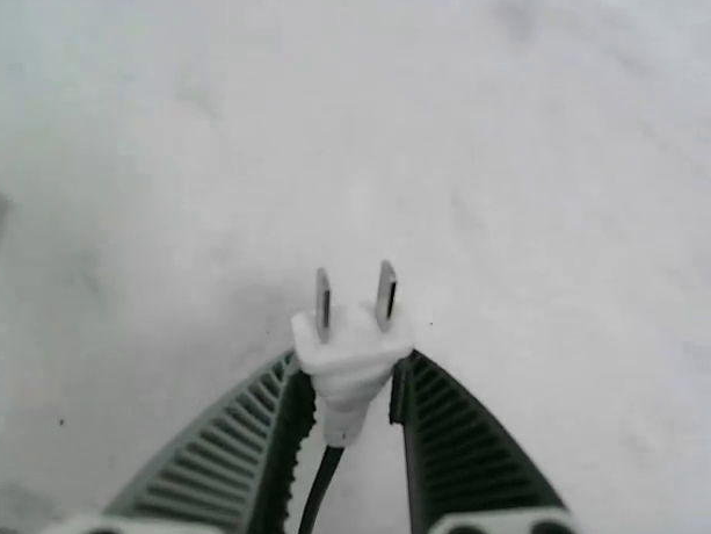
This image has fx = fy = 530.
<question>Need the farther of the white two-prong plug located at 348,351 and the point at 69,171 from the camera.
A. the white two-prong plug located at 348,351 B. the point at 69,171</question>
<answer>B.</answer>
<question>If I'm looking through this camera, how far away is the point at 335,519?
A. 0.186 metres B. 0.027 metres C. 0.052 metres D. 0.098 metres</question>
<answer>A.</answer>
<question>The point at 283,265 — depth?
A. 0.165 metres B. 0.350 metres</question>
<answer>A.</answer>
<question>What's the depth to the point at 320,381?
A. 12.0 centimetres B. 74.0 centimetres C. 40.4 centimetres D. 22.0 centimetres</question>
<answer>A.</answer>
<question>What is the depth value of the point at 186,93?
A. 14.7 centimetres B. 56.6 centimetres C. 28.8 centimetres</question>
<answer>A.</answer>
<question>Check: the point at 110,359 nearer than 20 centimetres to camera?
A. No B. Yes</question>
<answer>B.</answer>
